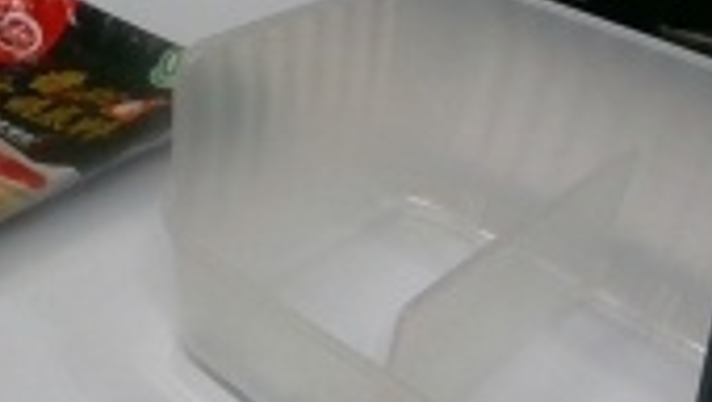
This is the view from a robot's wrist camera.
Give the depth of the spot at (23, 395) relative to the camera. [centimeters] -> 25.6 centimeters
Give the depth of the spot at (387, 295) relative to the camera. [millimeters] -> 321 millimeters
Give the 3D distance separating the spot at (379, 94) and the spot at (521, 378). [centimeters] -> 10.8 centimeters
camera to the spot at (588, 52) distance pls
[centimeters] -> 30.6 centimeters
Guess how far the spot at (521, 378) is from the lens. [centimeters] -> 29.5 centimeters
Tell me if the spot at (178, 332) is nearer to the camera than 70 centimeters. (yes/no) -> Yes
